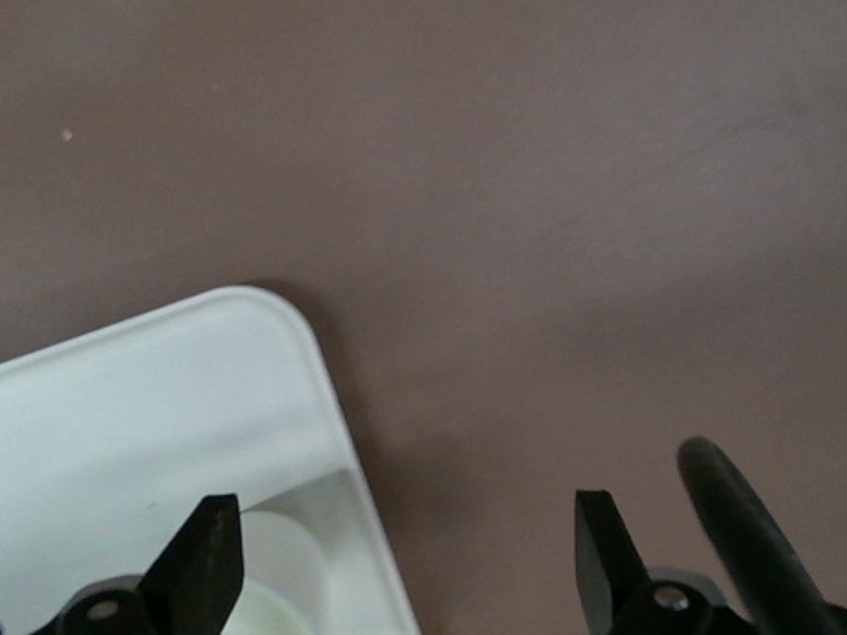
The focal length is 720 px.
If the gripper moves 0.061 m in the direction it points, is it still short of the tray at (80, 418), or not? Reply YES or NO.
YES.

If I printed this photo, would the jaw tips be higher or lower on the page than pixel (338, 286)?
Lower.

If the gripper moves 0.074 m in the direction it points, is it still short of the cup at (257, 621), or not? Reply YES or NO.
NO.

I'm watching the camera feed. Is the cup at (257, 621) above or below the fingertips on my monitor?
Below.

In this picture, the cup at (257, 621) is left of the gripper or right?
Left.

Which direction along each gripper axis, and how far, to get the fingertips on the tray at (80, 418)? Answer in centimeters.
Left 14.1 cm / down 2.2 cm / forward 12.6 cm.

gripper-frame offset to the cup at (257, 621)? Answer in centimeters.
Left 5.1 cm / down 6.5 cm / forward 5.6 cm.

